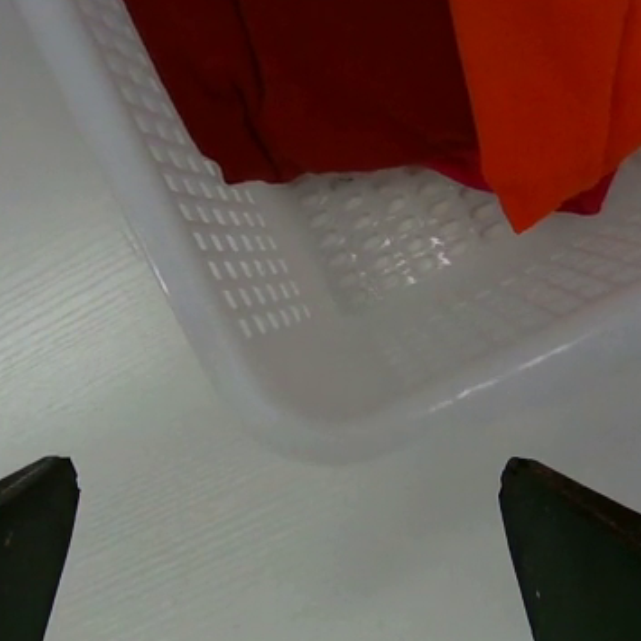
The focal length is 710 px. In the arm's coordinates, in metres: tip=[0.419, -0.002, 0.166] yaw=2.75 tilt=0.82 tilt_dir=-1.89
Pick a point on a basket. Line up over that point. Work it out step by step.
Basket: at (356, 309)
Where the gripper would land: (305, 436)
Gap right in the image ≈ 0.016 m
Gap up in the image ≈ 0.042 m
Image right, in the arm's axes = (cos(yaw), sin(yaw)) = (cos(2.75), sin(2.75)) = (-0.924, 0.382)
Image up, in the arm's axes = (-sin(yaw), cos(yaw)) = (-0.382, -0.924)
Move = gap right · image right + gap up · image up = 0.016 · (-0.924, 0.382) + 0.042 · (-0.382, -0.924) = (-0.031, -0.033) m
New position = tip + move = (0.419, -0.002) + (-0.031, -0.033) = (0.388, -0.035) m
Distance to move = √((-0.031)² + (-0.033)²) = 0.045 m
Lined up to begin with (within 0.02 m)? 0.045 ≥ 0.02, so no
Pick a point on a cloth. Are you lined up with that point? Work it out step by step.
Cloth: at (593, 42)
Where the gripper would land: (305, 436)
Gap right in the image ≈ 0.086 m
Gap up in the image ≈ 0.117 m
Image right, in the arm's axes = (cos(yaw), sin(yaw)) = (cos(2.75), sin(2.75)) = (-0.924, 0.382)
Image up, in the arm's axes = (-sin(yaw), cos(yaw)) = (-0.382, -0.924)
Move = gap right · image right + gap up · image up = 0.086 · (-0.924, 0.382) + 0.117 · (-0.382, -0.924) = (-0.124, -0.075) m
New position = tip + move = (0.419, -0.002) + (-0.124, -0.075) = (0.295, -0.077) m
Distance to move = √((-0.124)² + (-0.075)²) = 0.145 m
Lined up (within 0.02 m)? 0.145 ≥ 0.02, so no
